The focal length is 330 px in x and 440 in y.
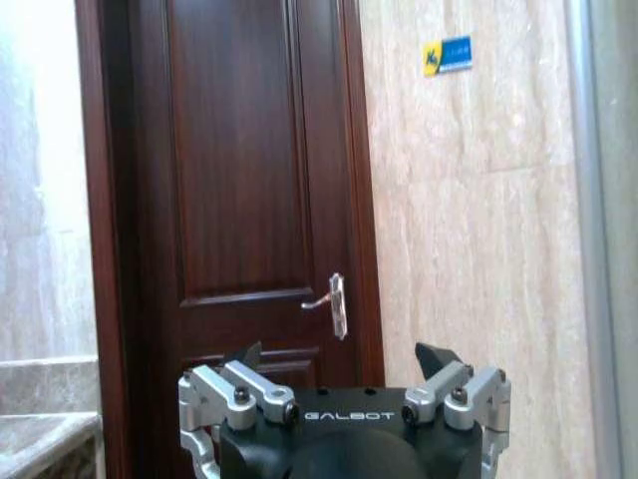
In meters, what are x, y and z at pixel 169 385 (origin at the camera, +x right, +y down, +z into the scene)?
(-0.475, 0.339, 1.012)

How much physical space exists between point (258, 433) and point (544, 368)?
88.8cm

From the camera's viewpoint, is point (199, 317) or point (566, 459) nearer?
point (566, 459)

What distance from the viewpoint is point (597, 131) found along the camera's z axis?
745 mm

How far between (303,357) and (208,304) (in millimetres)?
318

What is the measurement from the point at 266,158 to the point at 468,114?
22.36 inches

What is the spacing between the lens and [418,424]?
0.122 meters

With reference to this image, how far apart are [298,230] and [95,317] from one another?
0.631 metres

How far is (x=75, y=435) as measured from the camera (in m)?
0.840

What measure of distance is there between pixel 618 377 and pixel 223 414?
0.933 meters

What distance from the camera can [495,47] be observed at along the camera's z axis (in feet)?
2.674

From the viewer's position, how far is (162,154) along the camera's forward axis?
103.3 cm

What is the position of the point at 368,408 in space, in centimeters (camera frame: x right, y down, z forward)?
(1.9, 5.0, 13.0)

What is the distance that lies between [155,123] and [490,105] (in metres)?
0.989

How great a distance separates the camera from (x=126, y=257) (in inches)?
38.09

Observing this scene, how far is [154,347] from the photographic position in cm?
102.0

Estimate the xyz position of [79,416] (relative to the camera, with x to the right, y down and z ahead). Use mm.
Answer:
(-690, 375, 917)

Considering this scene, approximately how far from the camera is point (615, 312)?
0.728 m

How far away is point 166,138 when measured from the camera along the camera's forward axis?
1.033m

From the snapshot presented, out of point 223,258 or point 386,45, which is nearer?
point 386,45

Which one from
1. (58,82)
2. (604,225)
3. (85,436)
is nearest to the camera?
(604,225)

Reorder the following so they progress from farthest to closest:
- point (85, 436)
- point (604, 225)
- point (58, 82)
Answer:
point (58, 82)
point (85, 436)
point (604, 225)

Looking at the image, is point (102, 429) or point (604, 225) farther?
point (102, 429)
